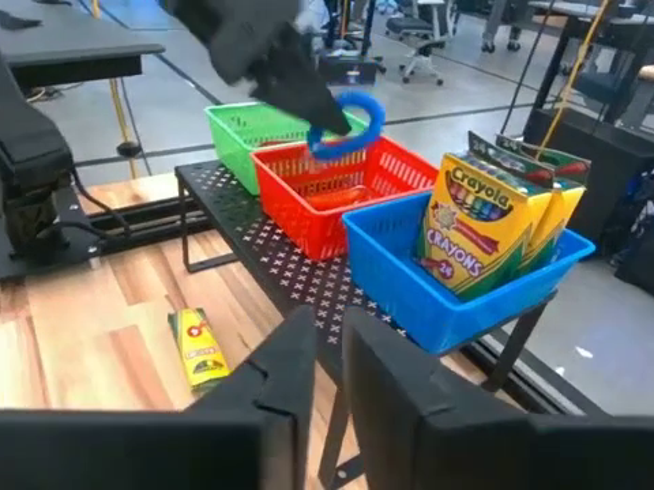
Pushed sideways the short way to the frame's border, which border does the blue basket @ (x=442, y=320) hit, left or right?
Right
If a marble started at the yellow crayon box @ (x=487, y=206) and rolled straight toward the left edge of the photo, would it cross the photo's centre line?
Yes
